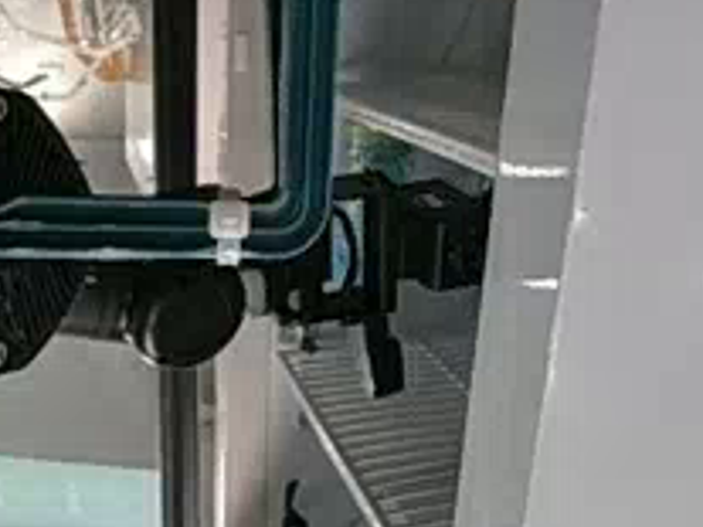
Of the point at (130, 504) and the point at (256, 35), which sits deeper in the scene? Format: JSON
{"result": "point at (130, 504)"}
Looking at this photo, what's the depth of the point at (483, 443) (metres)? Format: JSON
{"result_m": 0.285}
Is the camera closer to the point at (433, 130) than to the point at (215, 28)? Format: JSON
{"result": true}
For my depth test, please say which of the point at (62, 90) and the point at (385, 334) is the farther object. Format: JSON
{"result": "point at (62, 90)"}
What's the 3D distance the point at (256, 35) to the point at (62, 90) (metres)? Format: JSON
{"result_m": 0.217}
